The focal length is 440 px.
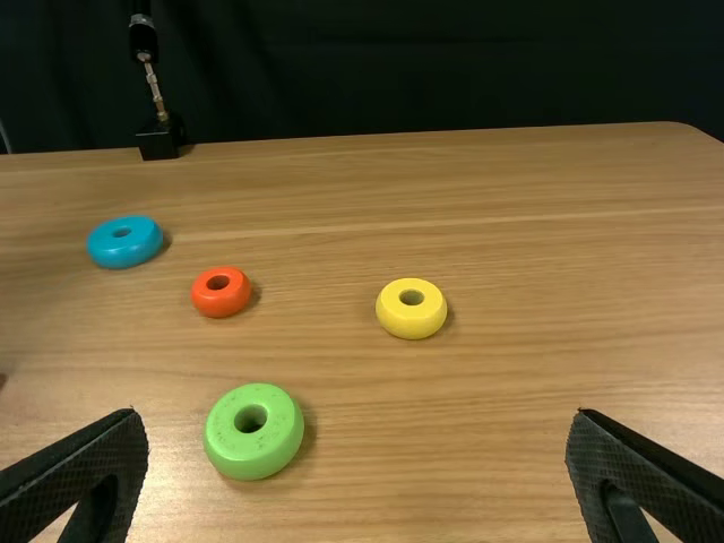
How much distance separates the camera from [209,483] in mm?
227

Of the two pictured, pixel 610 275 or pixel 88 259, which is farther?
pixel 88 259

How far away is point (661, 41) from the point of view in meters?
0.60

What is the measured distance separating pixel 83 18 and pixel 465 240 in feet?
2.02

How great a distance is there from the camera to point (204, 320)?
1.062ft

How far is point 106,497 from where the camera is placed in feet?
0.27

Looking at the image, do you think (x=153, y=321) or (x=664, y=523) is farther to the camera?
(x=153, y=321)

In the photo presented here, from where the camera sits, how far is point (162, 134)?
0.54 m

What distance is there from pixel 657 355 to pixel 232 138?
0.65 meters

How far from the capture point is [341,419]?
25.4 cm

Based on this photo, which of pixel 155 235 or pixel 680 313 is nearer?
pixel 680 313

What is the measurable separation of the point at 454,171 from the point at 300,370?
1.034ft

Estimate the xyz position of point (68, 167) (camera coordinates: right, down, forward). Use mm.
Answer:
(-364, -134, 552)

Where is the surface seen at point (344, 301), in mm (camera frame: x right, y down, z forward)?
(-8, 21, 334)

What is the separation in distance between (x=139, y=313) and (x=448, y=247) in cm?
25.6

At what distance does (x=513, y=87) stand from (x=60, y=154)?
0.65 m

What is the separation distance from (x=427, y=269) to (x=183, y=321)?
7.58 inches

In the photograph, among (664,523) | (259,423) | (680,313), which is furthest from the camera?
(680,313)

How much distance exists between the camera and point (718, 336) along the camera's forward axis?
292mm

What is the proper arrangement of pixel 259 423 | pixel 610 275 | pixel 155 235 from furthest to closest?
pixel 155 235 → pixel 610 275 → pixel 259 423

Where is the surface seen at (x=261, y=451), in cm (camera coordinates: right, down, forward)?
(-4.6, 8.9, 21.8)

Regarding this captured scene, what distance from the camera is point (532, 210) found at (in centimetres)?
42.6

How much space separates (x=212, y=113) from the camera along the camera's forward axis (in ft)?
2.27
